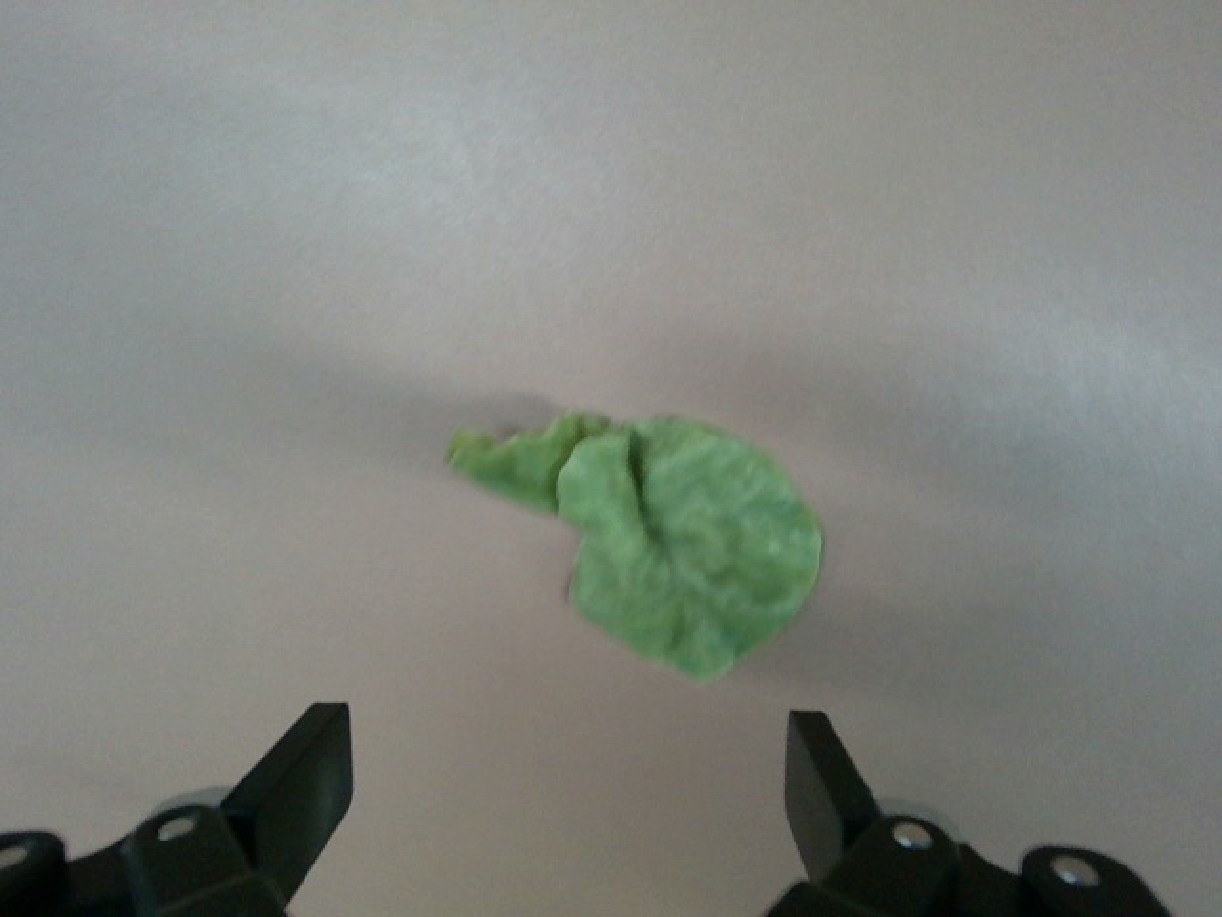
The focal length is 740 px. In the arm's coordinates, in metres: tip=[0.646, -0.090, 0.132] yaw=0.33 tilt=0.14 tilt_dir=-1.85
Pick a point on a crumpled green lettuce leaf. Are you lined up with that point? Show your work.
Crumpled green lettuce leaf: at (688, 535)
Spot straight below the gripper: (618, 554)
Offset right in the image: about 0.027 m
Offset up in the image: about 0.008 m
Image right, in the arm's axes = (cos(yaw), sin(yaw)) = (cos(0.33), sin(0.33)) = (0.946, 0.324)
Image up, in the arm's axes = (-sin(yaw), cos(yaw)) = (-0.324, 0.946)
Move = offset right * image right + offset up * image up = 0.027 * (0.946, 0.324) + 0.008 * (-0.324, 0.946) = (0.023, 0.016) m
New position = tip + move = (0.646, -0.090) + (0.023, 0.016) = (0.669, -0.074) m
Distance to move = sqrt(0.023^2 + 0.016^2) = 0.028 m
Lined up (within 0.02 m)? 0.028 >= 0.02, so no
